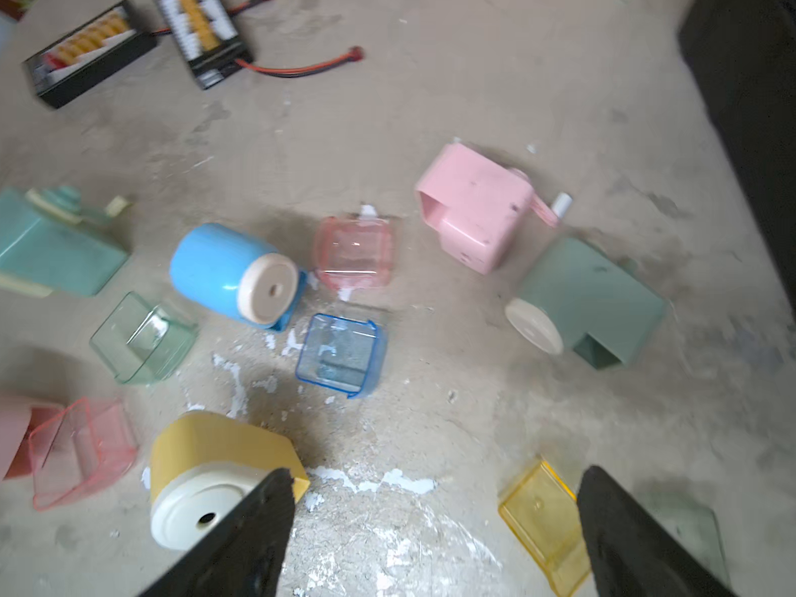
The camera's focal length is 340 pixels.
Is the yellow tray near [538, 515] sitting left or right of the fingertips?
right
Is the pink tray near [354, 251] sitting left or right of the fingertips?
left
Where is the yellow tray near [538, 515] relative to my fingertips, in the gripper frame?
2.9 inches right, 6.0 inches down, 3.5 inches forward
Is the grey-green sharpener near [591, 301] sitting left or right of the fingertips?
right
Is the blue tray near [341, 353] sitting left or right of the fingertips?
left
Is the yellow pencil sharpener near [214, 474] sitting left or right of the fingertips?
left
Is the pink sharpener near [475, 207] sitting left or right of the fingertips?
right
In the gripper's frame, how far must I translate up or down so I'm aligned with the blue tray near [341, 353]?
3.3 inches down
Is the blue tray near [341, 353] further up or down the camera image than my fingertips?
up
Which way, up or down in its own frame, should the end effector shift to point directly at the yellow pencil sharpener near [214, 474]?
down
